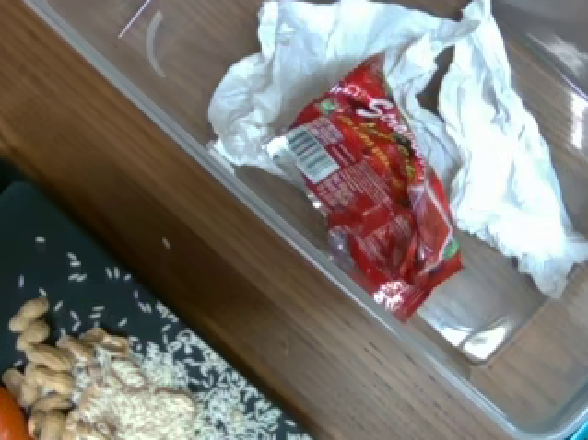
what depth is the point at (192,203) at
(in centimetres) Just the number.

35.3

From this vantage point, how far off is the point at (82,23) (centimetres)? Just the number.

31.8

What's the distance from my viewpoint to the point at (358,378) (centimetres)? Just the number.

34.4

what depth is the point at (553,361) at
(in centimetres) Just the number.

33.9

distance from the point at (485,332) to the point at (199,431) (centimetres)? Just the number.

17.4

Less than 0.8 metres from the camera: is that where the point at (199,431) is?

yes

